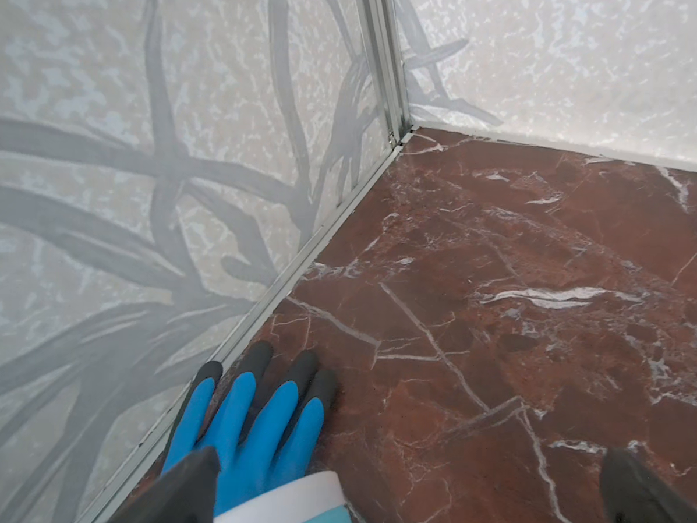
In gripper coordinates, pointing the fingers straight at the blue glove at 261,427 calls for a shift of 96 millimeters left and 129 millimeters down.
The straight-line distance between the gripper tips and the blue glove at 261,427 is 201 millimeters.
